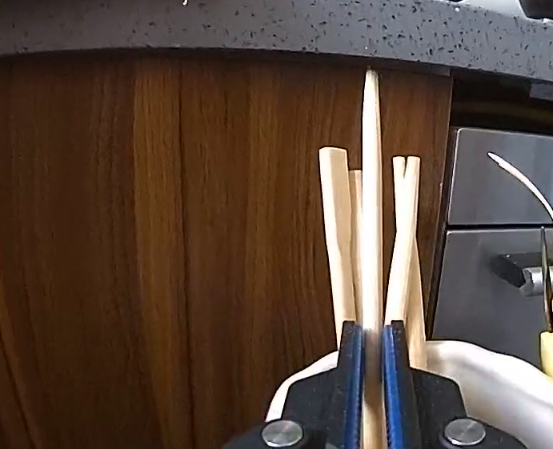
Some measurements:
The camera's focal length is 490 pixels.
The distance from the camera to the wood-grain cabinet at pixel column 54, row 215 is 30.5 cm.
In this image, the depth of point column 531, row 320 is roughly 38.5 cm.
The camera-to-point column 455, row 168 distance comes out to 33.6 cm.
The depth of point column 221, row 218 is 32.3 cm.
